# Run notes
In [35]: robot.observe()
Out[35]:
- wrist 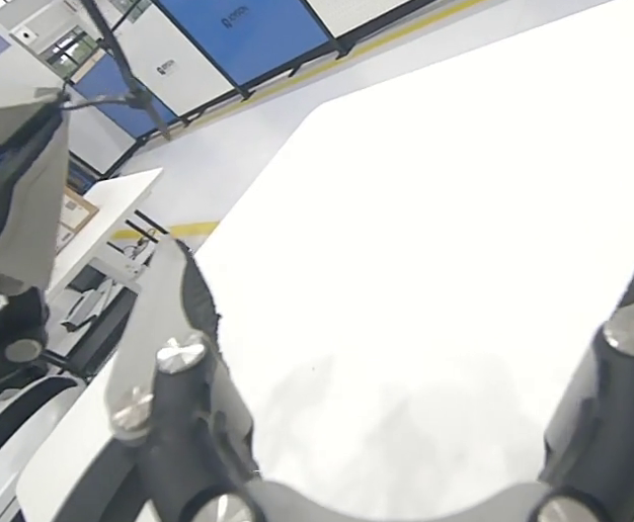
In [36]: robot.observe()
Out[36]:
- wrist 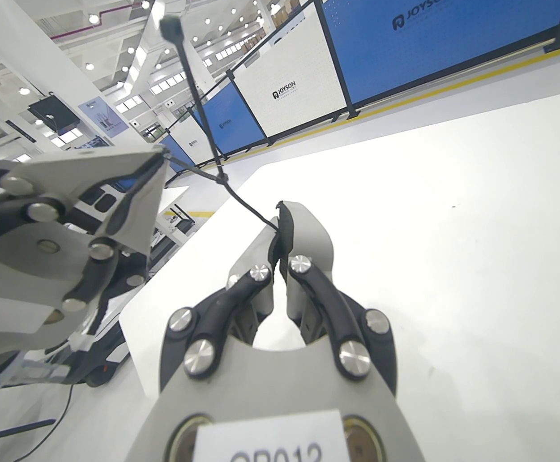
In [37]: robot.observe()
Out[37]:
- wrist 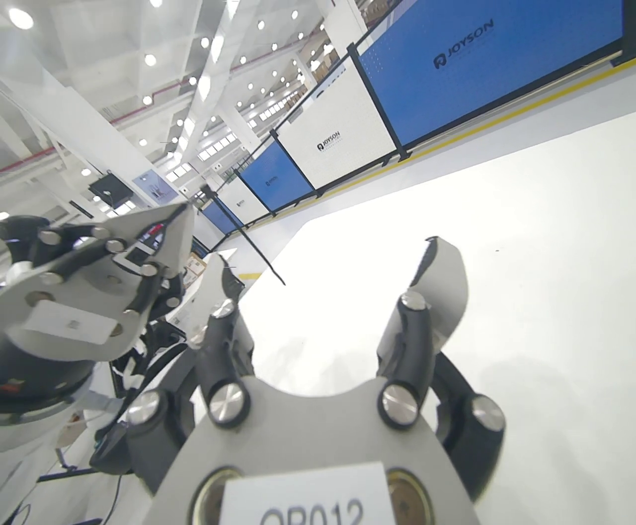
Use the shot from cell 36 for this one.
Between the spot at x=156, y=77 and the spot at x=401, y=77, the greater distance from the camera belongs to the spot at x=156, y=77.
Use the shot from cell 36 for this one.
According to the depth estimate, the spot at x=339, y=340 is 0.06 m from the camera.
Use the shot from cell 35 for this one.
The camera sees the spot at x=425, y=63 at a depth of 2.03 m.
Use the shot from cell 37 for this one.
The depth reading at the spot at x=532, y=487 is 0.13 m.
